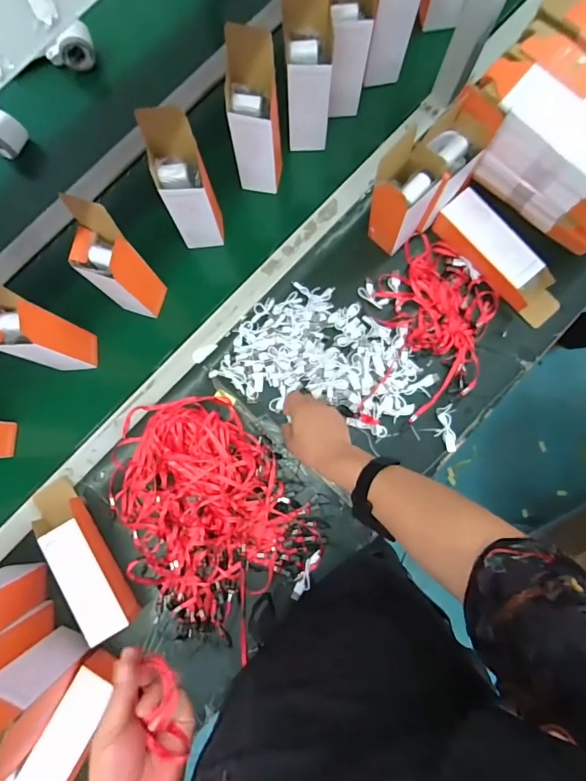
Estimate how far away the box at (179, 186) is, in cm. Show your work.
Edge pixels: (155, 107), (206, 248)
True size ≈ 21.9 cm
Size in pixels = √((206 − 155)² + (248 − 107)²) = 150 px
Focal length ≈ 420 px
Depth = focal length × true size / size in pixels = 420 × 21.9 / 150 = 61.3 cm
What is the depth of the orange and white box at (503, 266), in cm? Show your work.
Edge pixels: (447, 204), (555, 313)
True size ≈ 24.9 cm
Size in pixels = √((555 − 447)² + (313 − 204)²) = 153 px
Depth = focal length × true size / size in pixels = 420 × 24.9 / 153 = 68.4 cm
